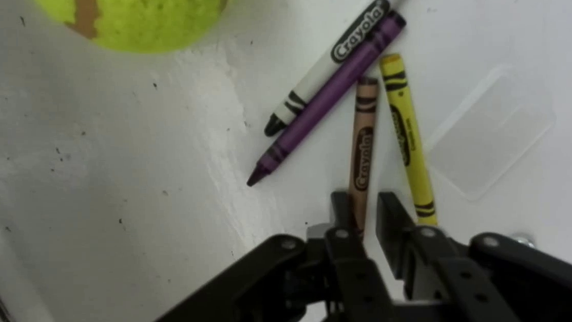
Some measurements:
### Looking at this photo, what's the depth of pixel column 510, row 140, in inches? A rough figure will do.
6 in

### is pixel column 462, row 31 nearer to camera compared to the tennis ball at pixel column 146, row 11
Nope

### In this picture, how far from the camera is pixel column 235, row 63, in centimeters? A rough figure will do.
15 cm

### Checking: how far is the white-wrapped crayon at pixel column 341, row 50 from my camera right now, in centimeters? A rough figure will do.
14 cm

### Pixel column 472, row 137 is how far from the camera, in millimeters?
160 mm

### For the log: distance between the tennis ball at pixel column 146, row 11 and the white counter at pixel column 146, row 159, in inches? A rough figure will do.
3 in

